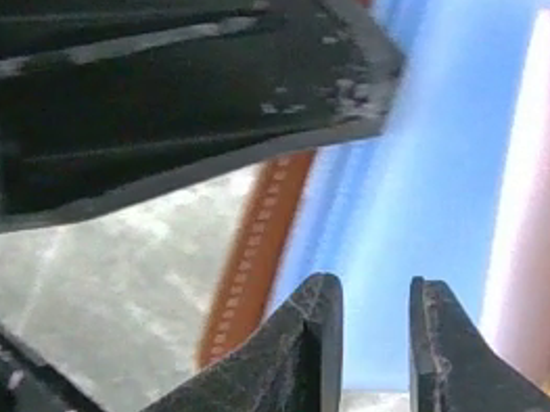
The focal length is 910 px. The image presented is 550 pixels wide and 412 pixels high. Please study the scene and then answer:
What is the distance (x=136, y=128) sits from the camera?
14.3cm

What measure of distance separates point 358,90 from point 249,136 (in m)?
0.02

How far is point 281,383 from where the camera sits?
3.93 inches

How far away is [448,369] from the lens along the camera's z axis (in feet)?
0.33

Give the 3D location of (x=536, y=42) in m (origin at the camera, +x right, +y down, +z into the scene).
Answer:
(0.046, -0.029, 0.154)

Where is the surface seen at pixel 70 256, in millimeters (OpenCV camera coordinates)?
(-64, 16, 302)

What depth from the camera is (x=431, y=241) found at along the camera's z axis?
17.2 centimetres

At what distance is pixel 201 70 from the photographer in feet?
0.47

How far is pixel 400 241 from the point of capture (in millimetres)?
172

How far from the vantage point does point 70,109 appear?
13.6 centimetres

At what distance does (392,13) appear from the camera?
6.29 inches

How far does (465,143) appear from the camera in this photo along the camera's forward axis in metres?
0.17

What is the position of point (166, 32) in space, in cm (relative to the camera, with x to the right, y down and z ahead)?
(-1.5, -2.6, 13.8)

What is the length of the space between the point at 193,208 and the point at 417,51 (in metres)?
0.12

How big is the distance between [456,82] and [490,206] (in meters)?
0.03
